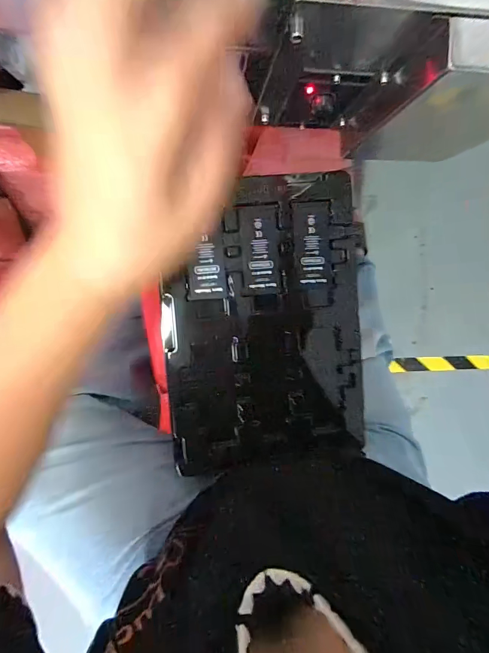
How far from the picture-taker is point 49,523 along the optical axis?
41.3cm

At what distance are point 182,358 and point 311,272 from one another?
17.9cm

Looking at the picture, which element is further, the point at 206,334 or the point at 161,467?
the point at 161,467

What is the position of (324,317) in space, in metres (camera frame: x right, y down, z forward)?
(0.095, -0.012, 0.411)

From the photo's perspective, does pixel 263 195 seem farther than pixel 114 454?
No

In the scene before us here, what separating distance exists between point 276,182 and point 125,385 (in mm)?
347

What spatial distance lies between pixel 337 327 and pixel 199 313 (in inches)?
6.46

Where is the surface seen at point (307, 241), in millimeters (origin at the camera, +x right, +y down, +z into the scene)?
(73, -101, 395)

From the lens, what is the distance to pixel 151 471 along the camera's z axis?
45.0 centimetres

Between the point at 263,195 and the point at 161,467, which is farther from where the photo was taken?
the point at 161,467

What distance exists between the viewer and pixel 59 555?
1.339 ft

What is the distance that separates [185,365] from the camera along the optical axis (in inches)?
15.88

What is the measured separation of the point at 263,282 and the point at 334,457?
0.676 ft

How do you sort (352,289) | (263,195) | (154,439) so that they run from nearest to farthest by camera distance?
(263,195) < (352,289) < (154,439)

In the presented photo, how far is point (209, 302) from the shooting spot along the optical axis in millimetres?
391

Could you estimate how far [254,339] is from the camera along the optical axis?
40.6 centimetres

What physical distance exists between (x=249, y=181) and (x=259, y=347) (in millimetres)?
188

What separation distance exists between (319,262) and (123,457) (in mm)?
341

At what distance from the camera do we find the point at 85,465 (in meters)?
0.438

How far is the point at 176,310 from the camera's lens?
388 millimetres

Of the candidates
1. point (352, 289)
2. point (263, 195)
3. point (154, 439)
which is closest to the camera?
point (263, 195)

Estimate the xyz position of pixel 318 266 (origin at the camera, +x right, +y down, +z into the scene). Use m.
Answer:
(0.087, -0.071, 0.400)

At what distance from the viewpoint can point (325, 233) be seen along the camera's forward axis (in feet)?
1.295
